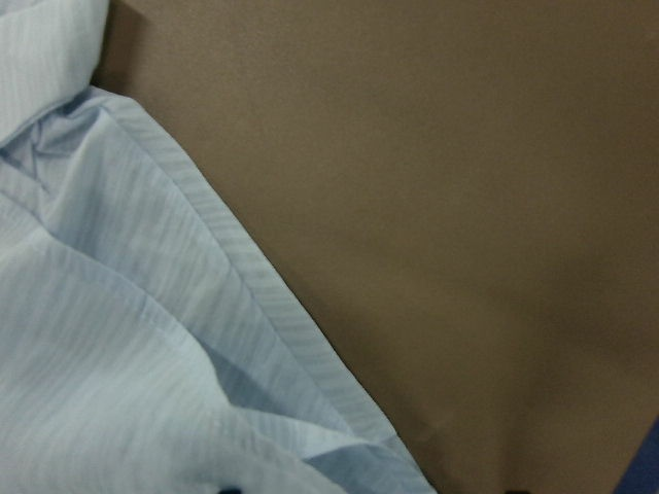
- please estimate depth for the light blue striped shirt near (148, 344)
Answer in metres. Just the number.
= 0.16
